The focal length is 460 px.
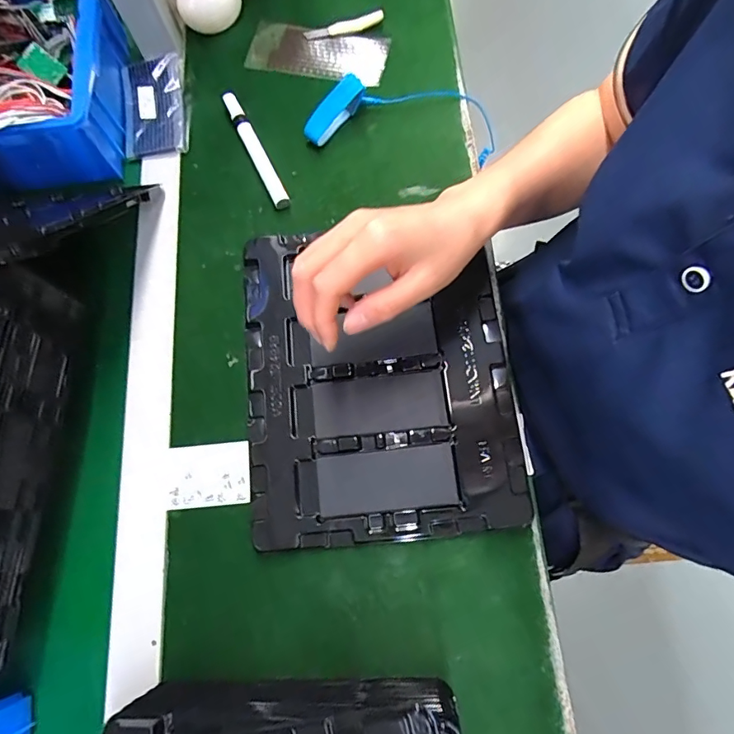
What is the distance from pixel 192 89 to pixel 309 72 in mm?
126

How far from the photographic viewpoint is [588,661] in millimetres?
992

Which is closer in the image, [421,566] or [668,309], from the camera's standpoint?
[668,309]

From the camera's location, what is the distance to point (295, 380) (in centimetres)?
39.5

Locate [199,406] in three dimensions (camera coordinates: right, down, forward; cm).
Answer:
(-14.7, 3.5, 40.6)

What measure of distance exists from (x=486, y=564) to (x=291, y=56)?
1.780 ft

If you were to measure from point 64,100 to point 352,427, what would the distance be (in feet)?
1.308

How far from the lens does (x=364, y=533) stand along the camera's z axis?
360mm

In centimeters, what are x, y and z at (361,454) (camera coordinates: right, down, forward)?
(-0.4, 7.1, 37.9)

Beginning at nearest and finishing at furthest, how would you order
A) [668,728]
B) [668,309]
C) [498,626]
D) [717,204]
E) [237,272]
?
1. [717,204]
2. [668,309]
3. [498,626]
4. [237,272]
5. [668,728]

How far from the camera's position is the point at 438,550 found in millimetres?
364

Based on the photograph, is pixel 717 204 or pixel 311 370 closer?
pixel 717 204

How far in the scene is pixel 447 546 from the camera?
36.4cm

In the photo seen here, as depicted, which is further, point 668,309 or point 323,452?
point 323,452

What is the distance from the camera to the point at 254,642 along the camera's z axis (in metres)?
0.350

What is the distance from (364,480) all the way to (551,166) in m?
0.286

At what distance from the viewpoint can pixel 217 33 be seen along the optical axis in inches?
20.51

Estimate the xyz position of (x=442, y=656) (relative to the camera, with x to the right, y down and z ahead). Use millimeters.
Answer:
(56, 215, 344)

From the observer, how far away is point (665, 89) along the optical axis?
0.785ft

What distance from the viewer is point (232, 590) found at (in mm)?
364

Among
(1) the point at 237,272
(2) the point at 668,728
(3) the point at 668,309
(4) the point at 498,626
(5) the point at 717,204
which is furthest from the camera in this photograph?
(2) the point at 668,728

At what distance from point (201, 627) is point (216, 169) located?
419mm

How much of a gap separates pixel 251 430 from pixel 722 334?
1.065 ft
